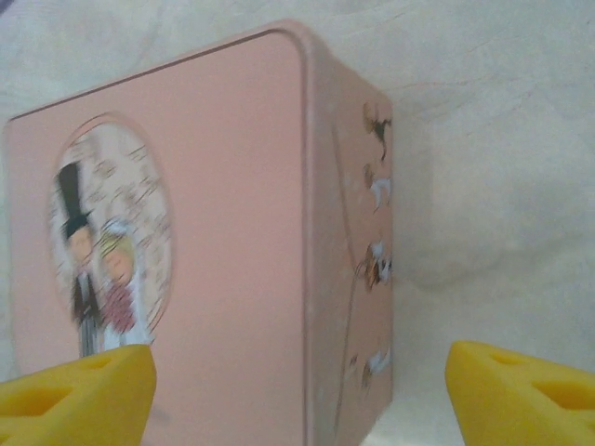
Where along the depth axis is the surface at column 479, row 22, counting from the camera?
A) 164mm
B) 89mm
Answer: A
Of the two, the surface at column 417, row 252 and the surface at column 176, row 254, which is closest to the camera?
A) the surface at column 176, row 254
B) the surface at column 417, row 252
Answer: A
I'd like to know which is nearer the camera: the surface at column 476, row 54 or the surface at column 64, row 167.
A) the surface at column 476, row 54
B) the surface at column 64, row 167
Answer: A
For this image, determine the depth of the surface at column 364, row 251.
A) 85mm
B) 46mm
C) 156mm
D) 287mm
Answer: C
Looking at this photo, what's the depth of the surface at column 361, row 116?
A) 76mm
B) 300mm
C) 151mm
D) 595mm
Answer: C
